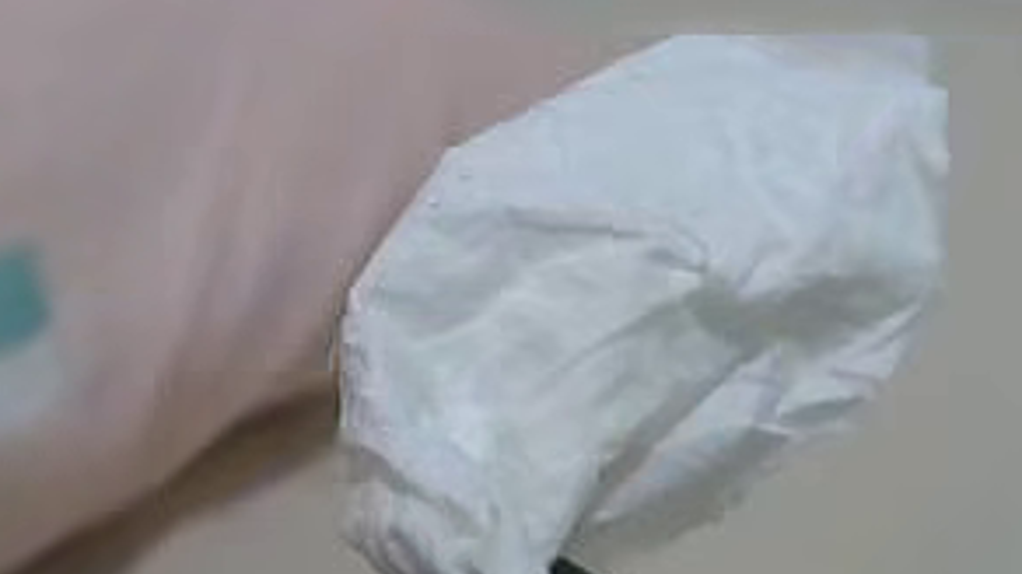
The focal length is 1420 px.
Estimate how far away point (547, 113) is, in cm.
12.5
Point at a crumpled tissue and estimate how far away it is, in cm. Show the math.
Position in the image: (649, 302)
Endpoints: (491, 128), (782, 450)
Span in pixels = √((782 - 491)² + (450 - 128)²) = 434 px
Actual span ≈ 3.7 cm
Depth = focal length × actual span / span in pixels = 1420 × 3.7 / 434 = 12.1 cm
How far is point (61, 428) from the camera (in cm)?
31.2
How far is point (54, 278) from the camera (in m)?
0.315
